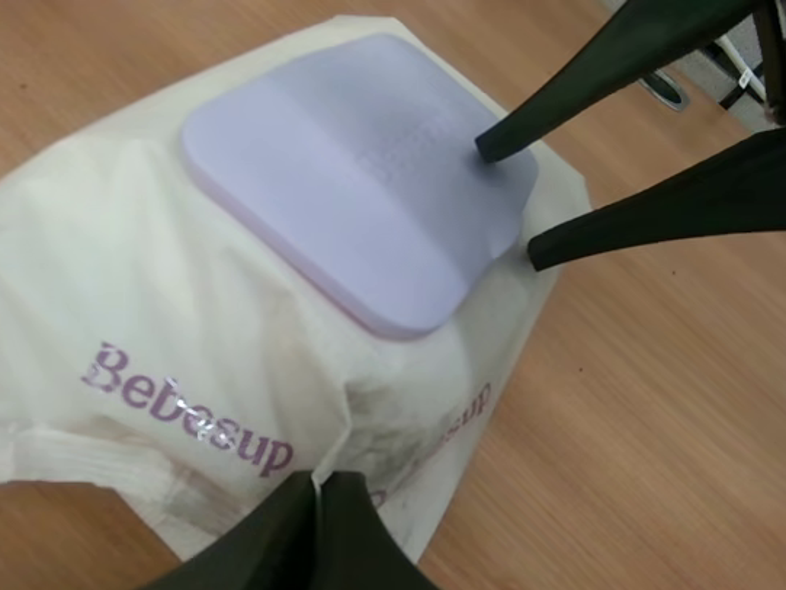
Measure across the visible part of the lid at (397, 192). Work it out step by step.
True size: about 7.7 cm
Edge pixels: (260, 75), (486, 269)
Apparent size = sqrt((486 - 260)^2 + (269 - 75)^2) = 298 px
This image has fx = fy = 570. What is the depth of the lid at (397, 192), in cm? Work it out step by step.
Distance from the camera = focal length * true size / apparent size = 570 * 7.7 / 298 = 14.7 cm
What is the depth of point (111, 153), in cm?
12.2
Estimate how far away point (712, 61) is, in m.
0.591
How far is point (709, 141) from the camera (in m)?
0.518
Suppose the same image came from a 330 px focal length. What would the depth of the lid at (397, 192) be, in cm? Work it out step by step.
Distance from the camera = focal length * true size / apparent size = 330 * 7.7 / 298 = 8.5 cm
